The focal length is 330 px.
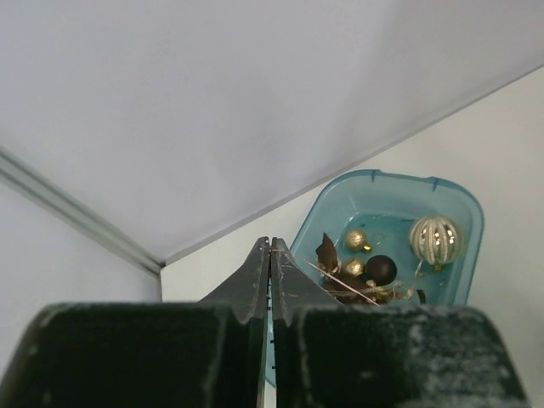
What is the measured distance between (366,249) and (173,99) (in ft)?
1.306

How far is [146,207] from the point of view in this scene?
2.143ft

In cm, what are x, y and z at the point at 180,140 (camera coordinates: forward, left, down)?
(57.0, 16.2, -11.3)

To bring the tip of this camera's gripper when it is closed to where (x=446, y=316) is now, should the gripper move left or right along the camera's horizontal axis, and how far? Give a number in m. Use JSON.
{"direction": "right", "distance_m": 0.019}

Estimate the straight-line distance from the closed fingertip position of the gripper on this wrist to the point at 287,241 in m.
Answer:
0.509

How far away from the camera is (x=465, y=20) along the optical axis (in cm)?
55.7

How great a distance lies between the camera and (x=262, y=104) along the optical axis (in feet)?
1.850

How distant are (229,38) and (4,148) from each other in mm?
378

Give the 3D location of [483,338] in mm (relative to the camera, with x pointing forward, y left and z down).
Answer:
(32, -20, 13)

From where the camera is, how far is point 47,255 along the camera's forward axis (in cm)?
51.7

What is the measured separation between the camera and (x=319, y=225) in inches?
22.45

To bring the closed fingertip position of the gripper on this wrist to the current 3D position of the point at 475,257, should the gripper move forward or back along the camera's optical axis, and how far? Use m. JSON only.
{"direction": "forward", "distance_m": 0.273}

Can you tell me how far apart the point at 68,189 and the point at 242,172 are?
311 mm

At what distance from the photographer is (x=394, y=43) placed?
1.808ft

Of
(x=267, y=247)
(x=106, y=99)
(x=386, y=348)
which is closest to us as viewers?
(x=386, y=348)

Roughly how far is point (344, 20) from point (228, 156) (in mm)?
296

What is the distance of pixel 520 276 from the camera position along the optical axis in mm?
459

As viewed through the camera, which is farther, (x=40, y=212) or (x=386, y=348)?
(x=40, y=212)

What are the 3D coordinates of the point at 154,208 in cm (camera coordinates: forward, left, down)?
(66.0, 24.0, 0.4)

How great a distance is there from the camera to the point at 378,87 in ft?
1.980

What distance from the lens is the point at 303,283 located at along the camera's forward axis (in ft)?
0.308

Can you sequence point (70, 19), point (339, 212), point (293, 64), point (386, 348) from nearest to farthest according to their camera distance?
point (386, 348), point (70, 19), point (293, 64), point (339, 212)

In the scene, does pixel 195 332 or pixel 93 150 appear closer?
pixel 195 332

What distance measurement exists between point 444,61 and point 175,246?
2.168 ft

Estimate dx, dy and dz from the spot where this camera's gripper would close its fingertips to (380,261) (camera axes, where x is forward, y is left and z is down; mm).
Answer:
(358, -163, 66)

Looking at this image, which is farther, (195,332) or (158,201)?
(158,201)

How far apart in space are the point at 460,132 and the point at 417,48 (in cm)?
18.6
